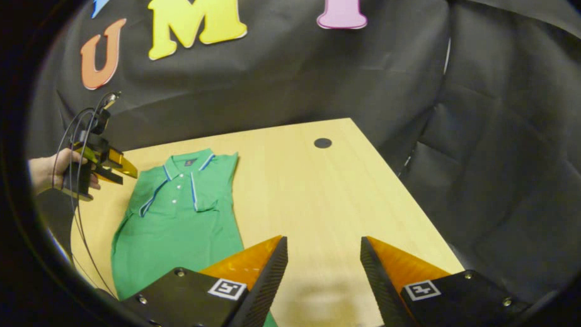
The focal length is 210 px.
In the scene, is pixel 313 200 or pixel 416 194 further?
pixel 416 194

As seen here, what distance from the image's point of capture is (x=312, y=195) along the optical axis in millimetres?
429

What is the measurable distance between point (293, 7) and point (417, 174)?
956mm

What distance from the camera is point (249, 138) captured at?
2.197 feet

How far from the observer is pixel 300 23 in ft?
1.535

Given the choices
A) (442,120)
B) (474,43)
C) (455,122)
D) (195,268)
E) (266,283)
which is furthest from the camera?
(442,120)

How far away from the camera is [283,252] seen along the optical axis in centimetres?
13.7

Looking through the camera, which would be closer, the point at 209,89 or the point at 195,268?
the point at 195,268

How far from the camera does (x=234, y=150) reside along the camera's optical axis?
61.9 cm

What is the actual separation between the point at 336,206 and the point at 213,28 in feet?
2.170

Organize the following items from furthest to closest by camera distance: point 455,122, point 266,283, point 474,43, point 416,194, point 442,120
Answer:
point 416,194
point 442,120
point 455,122
point 474,43
point 266,283

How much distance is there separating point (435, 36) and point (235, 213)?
891 millimetres

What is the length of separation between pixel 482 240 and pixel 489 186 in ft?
1.137

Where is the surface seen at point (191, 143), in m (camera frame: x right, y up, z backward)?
(-0.371, 0.076, -0.687)

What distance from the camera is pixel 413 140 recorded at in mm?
779

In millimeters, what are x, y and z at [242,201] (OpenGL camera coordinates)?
(-107, -97, -438)

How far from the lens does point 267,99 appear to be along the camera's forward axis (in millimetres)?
642

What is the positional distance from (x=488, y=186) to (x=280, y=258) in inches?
33.55

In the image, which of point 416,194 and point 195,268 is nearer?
point 195,268

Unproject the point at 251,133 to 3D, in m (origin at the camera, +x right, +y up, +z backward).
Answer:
(-0.139, 0.114, -0.694)

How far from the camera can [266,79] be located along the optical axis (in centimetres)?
59.0

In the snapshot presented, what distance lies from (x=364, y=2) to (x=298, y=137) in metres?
0.558

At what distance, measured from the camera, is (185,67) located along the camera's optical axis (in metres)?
0.532
